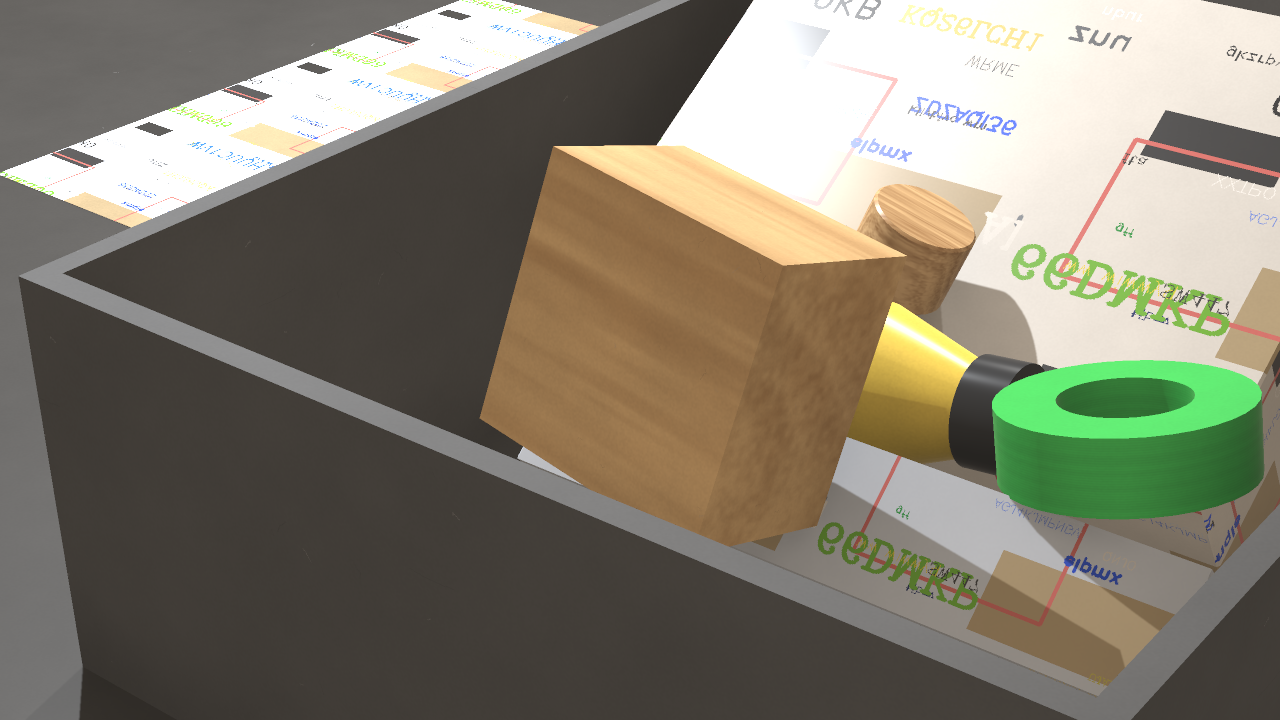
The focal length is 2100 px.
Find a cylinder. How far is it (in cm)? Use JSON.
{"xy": [922, 239], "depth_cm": 57.9}
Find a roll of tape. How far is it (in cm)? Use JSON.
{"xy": [1129, 452], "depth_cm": 46.5}
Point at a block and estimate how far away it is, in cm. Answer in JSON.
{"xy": [689, 339], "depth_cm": 46.8}
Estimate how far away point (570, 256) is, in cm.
49.0
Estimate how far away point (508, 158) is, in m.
0.65
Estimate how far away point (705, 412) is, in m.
0.47
